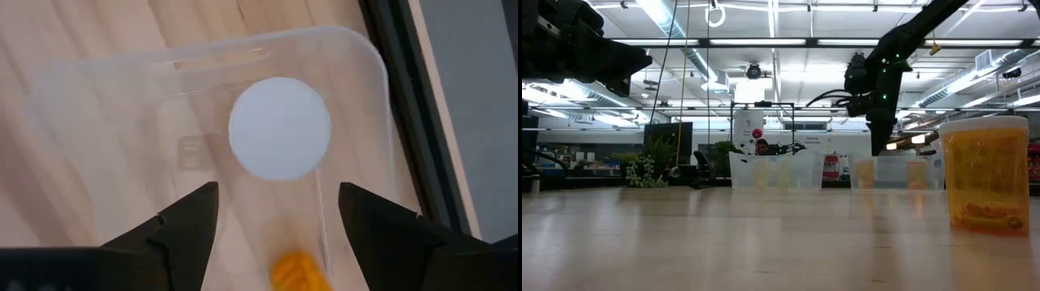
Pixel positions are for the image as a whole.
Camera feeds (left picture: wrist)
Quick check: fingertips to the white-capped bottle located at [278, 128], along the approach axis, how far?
17 mm.
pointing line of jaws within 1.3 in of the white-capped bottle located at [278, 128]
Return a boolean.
True
